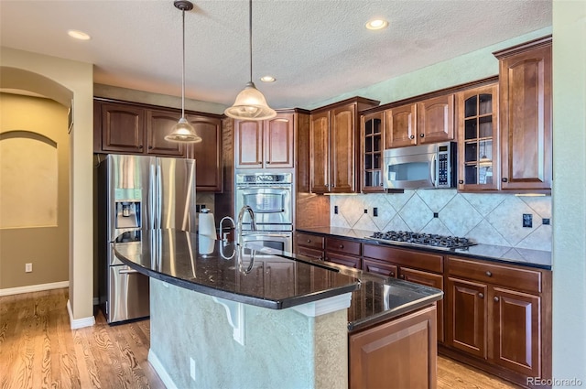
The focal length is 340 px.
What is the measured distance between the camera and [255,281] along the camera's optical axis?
45.6 inches

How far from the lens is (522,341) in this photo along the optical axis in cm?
235

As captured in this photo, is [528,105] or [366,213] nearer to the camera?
[528,105]

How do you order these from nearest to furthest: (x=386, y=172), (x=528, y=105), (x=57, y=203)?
(x=528, y=105) → (x=386, y=172) → (x=57, y=203)

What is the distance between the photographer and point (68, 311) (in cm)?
395

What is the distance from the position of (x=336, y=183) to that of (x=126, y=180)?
7.86ft

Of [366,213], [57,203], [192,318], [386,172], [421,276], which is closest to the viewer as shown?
[192,318]

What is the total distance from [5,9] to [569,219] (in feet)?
11.7

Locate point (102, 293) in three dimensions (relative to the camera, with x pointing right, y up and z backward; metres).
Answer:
(-2.26, -1.17, -3.99)

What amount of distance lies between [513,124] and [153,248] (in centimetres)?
265

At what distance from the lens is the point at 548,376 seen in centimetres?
225

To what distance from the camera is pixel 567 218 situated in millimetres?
1126

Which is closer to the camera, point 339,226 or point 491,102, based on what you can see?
point 491,102

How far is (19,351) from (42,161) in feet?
10.1

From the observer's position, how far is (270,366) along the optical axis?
1.28 m

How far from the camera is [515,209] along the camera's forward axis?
2.88 meters

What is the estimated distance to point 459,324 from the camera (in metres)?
2.71

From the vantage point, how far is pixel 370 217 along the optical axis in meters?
4.22

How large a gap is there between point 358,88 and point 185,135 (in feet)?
8.23

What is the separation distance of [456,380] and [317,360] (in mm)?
2023

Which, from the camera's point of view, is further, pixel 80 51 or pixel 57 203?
pixel 57 203

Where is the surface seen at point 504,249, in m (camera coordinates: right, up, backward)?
(1.75, -0.45, -2.78)

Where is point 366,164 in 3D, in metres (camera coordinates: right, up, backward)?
(0.86, 0.35, -3.91)
